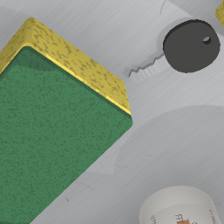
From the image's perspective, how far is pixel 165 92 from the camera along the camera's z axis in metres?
0.256

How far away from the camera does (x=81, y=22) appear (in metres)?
0.229

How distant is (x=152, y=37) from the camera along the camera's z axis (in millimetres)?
237

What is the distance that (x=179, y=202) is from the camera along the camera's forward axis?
28.3 cm

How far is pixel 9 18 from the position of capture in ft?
0.737

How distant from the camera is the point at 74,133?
220mm

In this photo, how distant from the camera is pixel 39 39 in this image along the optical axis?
0.210m
